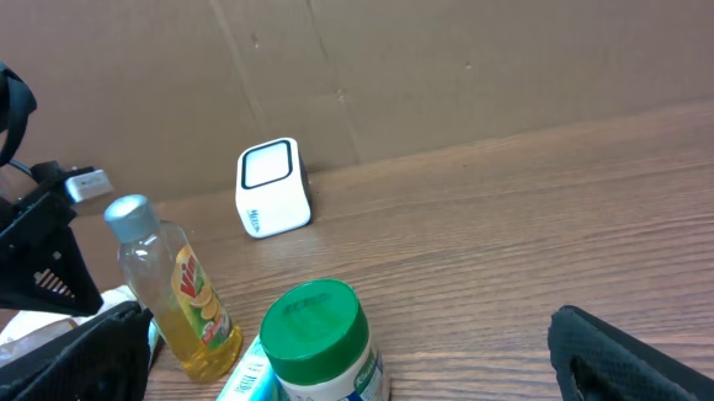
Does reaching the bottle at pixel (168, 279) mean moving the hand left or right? left
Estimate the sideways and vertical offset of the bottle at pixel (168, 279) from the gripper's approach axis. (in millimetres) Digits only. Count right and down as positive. [-147, 125]
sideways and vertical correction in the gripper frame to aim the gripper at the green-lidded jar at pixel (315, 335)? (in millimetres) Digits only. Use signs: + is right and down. [-27, 112]
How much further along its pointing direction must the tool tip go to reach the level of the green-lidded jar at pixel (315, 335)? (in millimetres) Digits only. 104
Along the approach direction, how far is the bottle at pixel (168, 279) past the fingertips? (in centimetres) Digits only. 17.0
